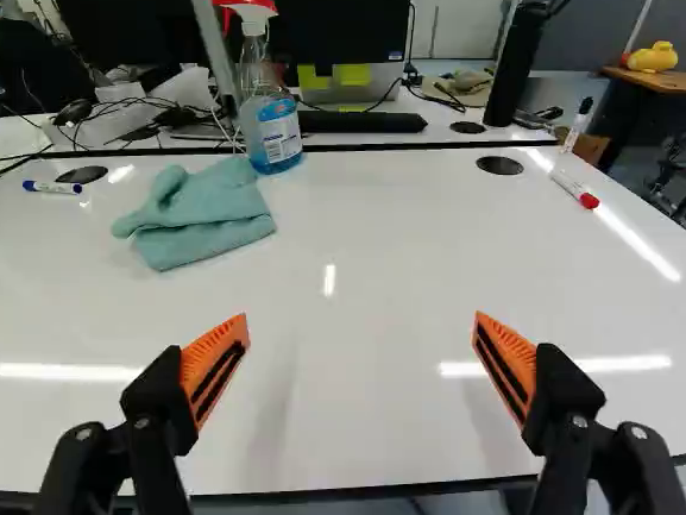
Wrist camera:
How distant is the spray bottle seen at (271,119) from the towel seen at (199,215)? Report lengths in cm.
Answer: approx. 23.7cm
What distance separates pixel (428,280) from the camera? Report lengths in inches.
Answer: approx. 12.9in
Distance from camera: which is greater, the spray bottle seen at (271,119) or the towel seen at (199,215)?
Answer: the spray bottle
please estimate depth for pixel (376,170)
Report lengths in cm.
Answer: approx. 56.0cm
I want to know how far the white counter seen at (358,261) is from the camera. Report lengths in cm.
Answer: approx. 35.6cm
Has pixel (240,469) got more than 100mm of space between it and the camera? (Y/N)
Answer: Y
